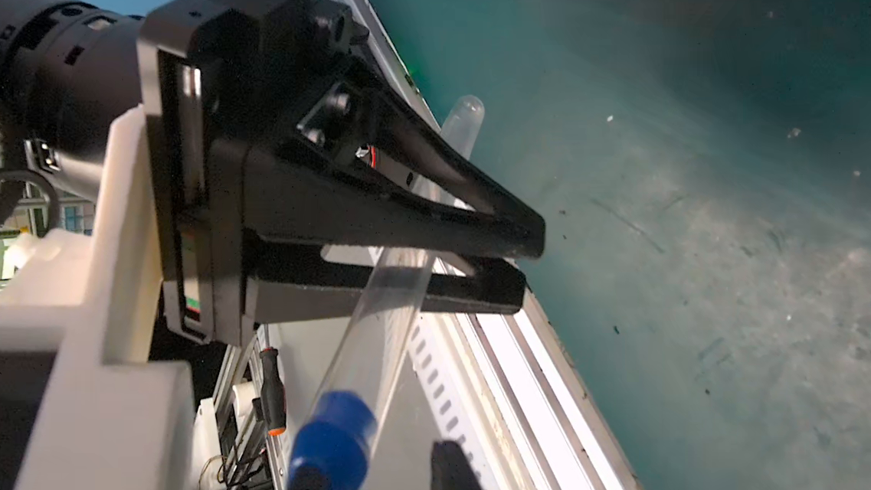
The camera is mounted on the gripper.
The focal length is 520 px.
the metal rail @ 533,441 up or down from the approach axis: Down.
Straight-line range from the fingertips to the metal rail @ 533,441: 23 cm.
